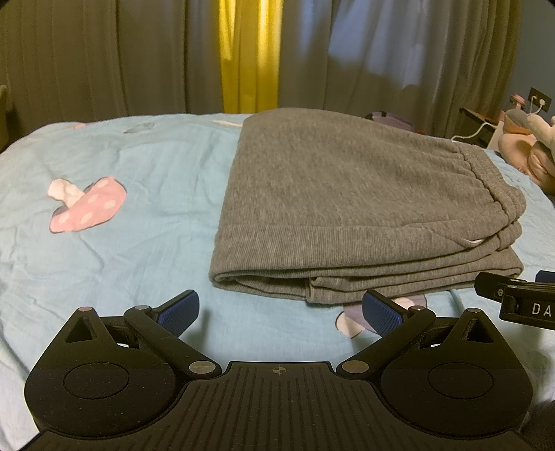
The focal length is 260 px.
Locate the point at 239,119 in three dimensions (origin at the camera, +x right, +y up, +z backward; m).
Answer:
(-0.072, 0.193, -0.418)

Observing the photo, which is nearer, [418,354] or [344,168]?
[418,354]

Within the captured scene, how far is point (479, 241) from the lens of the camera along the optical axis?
0.596 ft

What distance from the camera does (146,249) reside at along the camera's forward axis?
0.192 meters

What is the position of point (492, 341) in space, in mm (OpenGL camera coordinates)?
(72, -37, -60)

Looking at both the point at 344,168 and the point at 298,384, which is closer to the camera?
the point at 298,384

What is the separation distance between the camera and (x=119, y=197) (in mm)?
234

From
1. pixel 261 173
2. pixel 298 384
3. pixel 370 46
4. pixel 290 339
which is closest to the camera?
pixel 298 384

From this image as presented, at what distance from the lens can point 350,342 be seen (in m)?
0.162

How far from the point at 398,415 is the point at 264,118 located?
30.1cm

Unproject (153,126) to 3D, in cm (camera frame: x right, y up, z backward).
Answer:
(-23.6, 19.3, -41.1)

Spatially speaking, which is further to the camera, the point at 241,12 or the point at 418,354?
the point at 241,12

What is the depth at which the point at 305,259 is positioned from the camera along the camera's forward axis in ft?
0.542

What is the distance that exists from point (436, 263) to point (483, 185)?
0.132m

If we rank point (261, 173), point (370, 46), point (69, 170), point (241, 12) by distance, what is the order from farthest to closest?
point (370, 46), point (241, 12), point (69, 170), point (261, 173)

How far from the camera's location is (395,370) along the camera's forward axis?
0.057 metres

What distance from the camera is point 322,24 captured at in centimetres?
75.3

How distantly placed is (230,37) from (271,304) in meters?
1.061

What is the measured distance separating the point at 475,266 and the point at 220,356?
0.224m

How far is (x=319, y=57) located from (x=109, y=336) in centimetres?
109.1

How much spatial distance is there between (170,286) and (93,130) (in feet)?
1.410

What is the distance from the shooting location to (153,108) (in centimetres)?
90.9

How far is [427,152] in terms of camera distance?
267 mm
